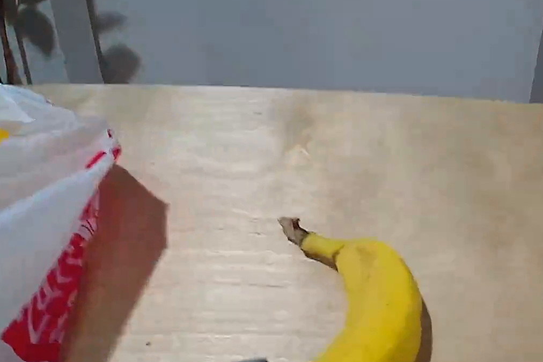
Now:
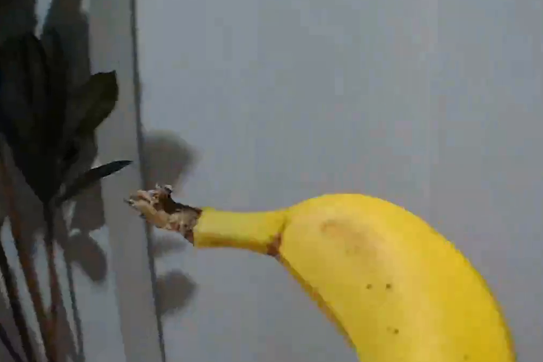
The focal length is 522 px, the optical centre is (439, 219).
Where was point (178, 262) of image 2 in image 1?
[123, 37]
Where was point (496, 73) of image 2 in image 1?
out of view
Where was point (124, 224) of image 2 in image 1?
out of view
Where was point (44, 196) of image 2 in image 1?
out of view
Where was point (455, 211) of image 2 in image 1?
out of view
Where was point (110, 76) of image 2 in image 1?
out of view
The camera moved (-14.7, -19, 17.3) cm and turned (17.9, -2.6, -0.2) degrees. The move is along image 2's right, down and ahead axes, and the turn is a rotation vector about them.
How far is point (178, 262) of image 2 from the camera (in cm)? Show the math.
Match in image 1: (123, 37)
Lens distortion: too large to triangulate
Depth ≈ 143.8 cm
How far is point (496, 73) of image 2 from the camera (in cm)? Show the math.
Match in image 1: out of view, so can't triangulate
Depth ≈ 113.4 cm
